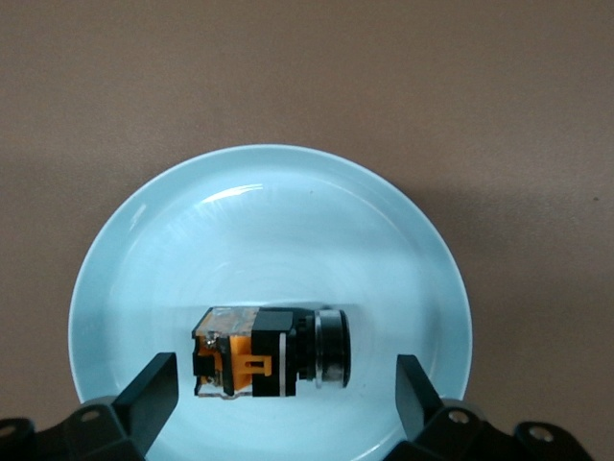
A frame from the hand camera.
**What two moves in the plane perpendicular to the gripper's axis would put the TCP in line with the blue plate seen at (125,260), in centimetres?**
left: 7.7 cm, up: 4.9 cm

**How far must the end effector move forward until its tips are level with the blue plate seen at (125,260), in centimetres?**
1.4 cm

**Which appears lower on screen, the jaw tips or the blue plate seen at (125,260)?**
the jaw tips

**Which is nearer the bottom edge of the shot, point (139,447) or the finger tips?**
point (139,447)

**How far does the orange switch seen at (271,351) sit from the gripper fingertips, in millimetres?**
18 mm

